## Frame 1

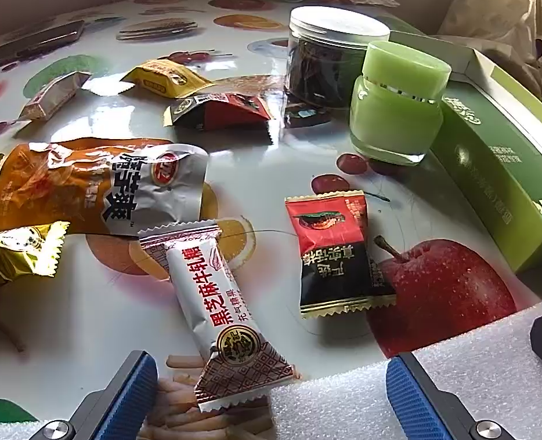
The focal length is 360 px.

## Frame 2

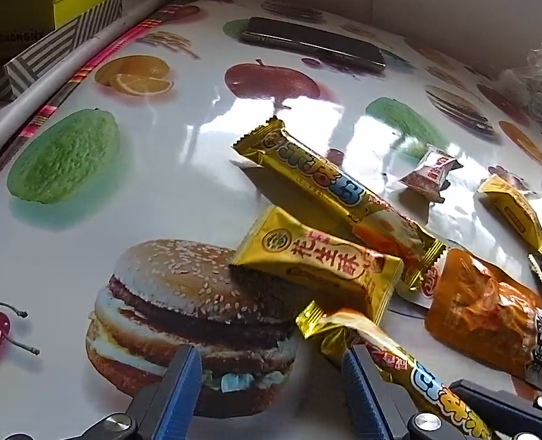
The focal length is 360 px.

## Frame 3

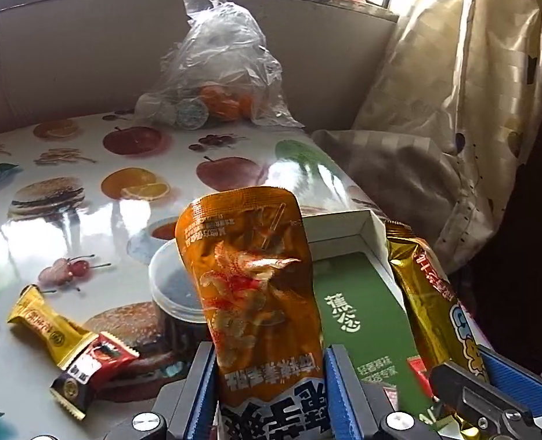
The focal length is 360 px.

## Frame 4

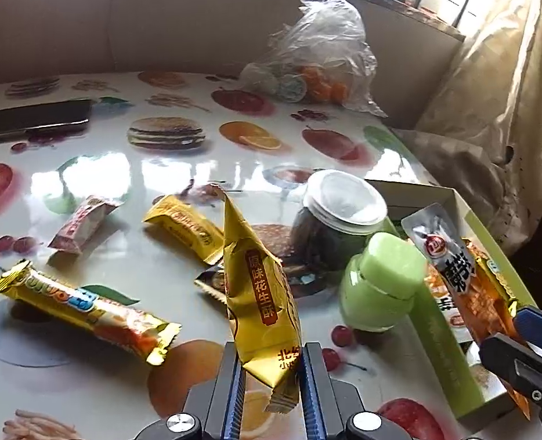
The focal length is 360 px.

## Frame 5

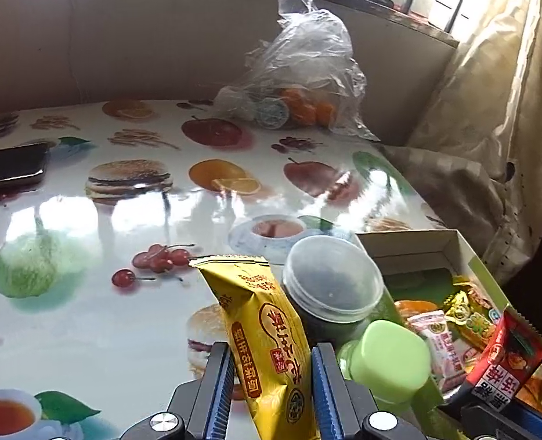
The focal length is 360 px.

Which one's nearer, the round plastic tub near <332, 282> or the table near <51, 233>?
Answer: The round plastic tub, by the look of it.
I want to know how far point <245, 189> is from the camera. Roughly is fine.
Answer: Point <245, 189> sits about 385 mm away.
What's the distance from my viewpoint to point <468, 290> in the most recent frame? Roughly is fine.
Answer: Estimated at 311 mm.
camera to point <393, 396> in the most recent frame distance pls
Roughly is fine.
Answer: Roughly 178 mm.
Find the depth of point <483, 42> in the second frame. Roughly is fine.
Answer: Depth: 501 mm.
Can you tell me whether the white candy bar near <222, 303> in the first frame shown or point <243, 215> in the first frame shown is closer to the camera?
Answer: It looks like the white candy bar near <222, 303> in the first frame shown is nearer.
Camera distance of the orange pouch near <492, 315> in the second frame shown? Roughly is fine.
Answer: It's roughly 165 mm from the lens.
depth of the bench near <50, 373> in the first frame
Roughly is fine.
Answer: Its depth is about 107 mm.
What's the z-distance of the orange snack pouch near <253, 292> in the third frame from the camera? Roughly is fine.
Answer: Depth: 114 mm.
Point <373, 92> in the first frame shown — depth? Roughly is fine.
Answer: The depth is 179 mm.
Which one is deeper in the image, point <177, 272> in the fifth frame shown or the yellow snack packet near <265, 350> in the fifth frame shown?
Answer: Point <177, 272> in the fifth frame shown, it's more distant.
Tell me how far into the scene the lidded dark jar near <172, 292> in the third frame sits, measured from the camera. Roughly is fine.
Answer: About 210 mm from the camera.
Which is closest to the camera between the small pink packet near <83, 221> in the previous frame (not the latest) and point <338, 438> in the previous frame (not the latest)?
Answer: Point <338, 438> in the previous frame (not the latest) is the nearer one.
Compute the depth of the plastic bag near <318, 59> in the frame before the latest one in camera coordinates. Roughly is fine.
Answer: It's about 517 mm away.
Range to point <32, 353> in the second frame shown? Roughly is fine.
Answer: It's roughly 123 mm from the lens.
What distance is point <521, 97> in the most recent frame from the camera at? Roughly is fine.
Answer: I'd estimate 536 mm.
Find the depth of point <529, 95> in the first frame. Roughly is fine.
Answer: Its depth is about 255 mm.
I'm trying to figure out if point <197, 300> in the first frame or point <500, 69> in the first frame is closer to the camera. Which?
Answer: Closer: point <197, 300> in the first frame
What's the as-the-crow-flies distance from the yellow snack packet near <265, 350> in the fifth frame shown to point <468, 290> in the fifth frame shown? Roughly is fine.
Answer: Roughly 289 mm in a straight line.
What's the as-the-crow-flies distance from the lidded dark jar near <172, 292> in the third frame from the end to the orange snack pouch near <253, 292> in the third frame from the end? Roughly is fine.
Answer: It comes to 113 mm.
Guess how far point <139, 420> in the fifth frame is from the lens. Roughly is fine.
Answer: Roughly 182 mm from the viewpoint.
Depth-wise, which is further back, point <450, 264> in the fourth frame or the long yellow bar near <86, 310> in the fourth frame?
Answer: I'd go with the long yellow bar near <86, 310> in the fourth frame.
